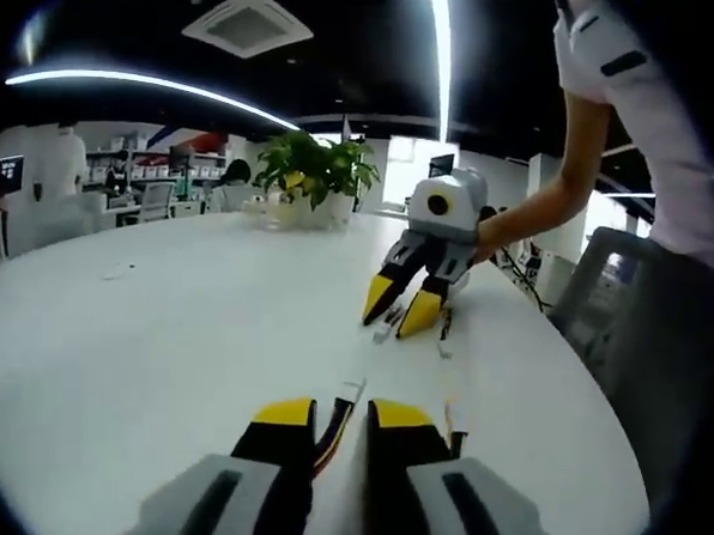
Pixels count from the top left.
Q1. which one closer to camera, the surface at <203, 139> or the surface at <157, 382>?
A1. surface at <157, 382>

Q2. Estimate depth: the surface at <416, 149>. (in centimeters)
A2. 482

Q3. is the surface at <363, 176> more distant from the lens than the surface at <531, 159>
A3. nope

Q4. how far away is the surface at <237, 120> from the camera in this shot
(in centimeters)
A4. 431

Q5. depth from camera for the surface at <377, 317>
(in centimeters)
A5. 25

